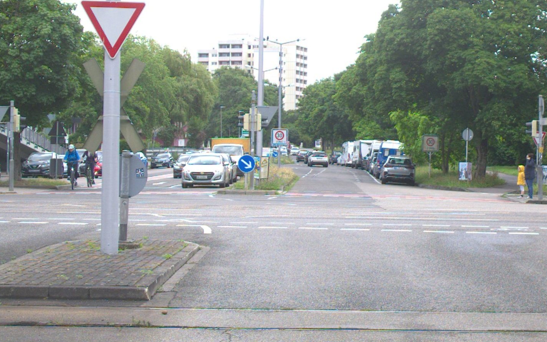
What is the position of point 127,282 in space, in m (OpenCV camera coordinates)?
(-1.56, 1.18, 14.12)

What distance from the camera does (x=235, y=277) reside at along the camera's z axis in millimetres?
15408

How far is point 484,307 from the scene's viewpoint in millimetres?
13190

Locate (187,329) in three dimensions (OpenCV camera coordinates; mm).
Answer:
(-742, 1359, 11408)

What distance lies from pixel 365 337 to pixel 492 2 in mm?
64953

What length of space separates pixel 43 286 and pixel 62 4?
38729 mm

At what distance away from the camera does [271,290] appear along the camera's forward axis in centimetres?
1438

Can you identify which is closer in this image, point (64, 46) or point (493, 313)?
point (493, 313)

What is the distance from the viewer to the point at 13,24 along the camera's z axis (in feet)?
168

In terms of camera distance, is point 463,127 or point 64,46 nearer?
point 64,46

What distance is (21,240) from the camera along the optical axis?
19644mm

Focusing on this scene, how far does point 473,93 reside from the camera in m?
69.8

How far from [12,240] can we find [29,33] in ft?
104

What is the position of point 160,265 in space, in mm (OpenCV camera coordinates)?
(-1351, 1120, 15812)

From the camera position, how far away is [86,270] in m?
15.2

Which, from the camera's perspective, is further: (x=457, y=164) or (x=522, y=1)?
(x=457, y=164)

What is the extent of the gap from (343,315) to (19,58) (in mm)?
39352

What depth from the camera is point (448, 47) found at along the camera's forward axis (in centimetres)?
6465

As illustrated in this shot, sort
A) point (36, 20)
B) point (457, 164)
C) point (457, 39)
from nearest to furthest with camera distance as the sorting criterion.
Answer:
1. point (36, 20)
2. point (457, 39)
3. point (457, 164)

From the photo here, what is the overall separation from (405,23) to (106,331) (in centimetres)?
5715

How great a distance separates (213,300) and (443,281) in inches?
116

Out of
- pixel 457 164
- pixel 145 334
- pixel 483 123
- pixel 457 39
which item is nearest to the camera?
pixel 145 334

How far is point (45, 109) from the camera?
52334mm
